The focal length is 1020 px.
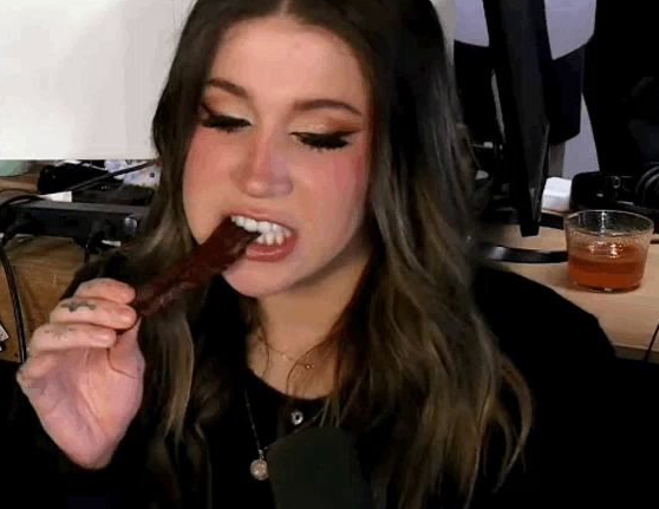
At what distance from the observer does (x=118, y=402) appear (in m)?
0.87

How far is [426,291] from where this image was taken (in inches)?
36.6

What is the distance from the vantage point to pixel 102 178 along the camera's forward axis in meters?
1.29

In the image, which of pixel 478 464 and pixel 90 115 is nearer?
pixel 478 464

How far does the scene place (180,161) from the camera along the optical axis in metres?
0.93

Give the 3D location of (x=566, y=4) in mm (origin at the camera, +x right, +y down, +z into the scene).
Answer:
(535, -565, 2328)

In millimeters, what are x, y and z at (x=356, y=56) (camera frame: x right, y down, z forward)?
(21, -160, 828)

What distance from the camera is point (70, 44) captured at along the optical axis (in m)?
1.12

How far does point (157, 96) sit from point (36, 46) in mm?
142

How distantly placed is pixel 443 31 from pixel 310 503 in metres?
0.49

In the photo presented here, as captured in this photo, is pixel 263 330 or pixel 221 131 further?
pixel 263 330

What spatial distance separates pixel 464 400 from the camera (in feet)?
3.06

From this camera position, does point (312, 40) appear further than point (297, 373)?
No

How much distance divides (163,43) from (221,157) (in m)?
0.33

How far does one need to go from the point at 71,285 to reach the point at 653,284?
24.4 inches

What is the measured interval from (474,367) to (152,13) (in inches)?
20.4

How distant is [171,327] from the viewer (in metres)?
1.00

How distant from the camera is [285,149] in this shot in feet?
2.69

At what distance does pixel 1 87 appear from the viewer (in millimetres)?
1138

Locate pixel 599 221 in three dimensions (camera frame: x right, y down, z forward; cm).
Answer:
(31, -4, 119)

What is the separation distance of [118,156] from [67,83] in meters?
0.10
